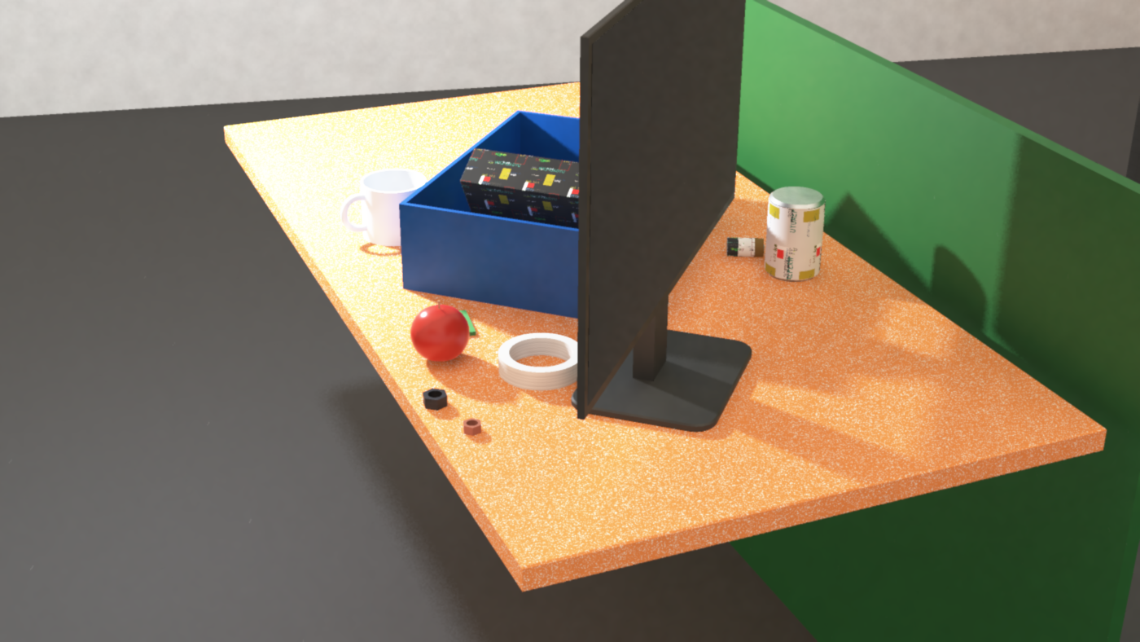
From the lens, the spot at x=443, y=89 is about 5.19 metres away.
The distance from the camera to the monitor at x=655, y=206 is 1.68 metres.
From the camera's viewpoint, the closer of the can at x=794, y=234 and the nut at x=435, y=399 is the nut.
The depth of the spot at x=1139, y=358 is 1.76 metres.
